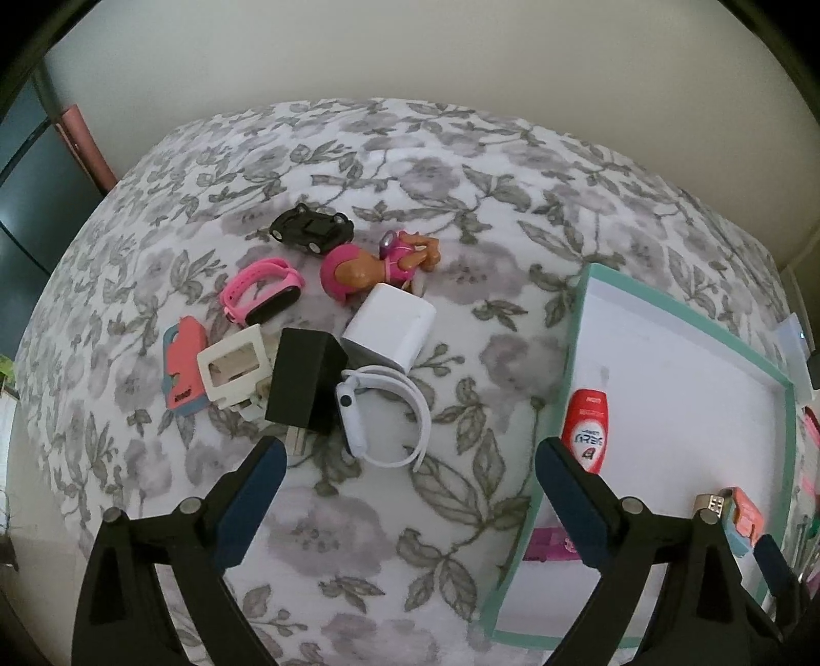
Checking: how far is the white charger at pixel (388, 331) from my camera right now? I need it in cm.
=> Approximately 17.6 centimeters.
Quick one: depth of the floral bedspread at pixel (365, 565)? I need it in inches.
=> Close to 5.8 inches.
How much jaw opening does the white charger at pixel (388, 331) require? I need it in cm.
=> It's about 4.3 centimeters across.
